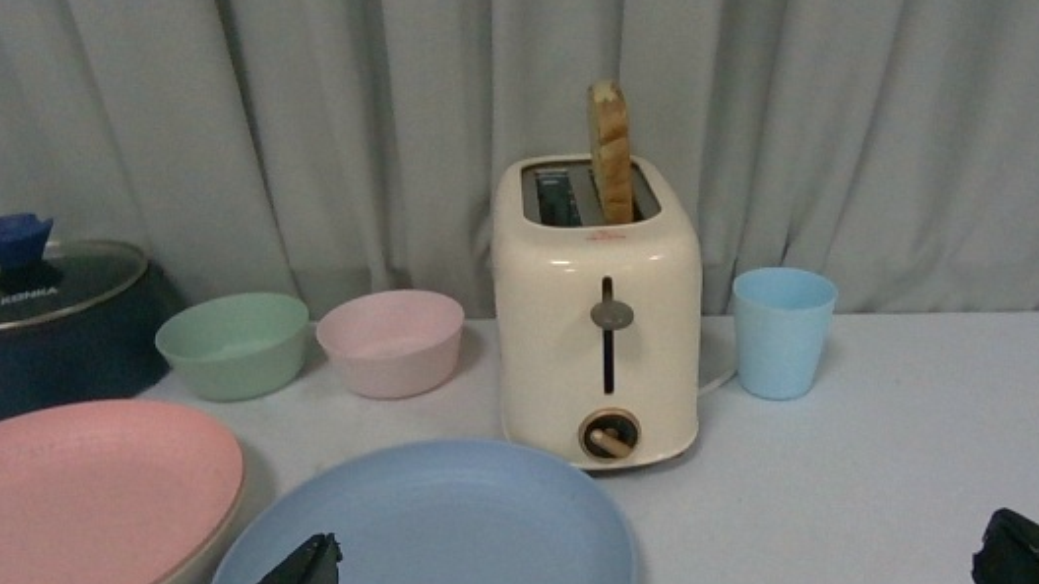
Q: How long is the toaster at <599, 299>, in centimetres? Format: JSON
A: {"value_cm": 19.7}
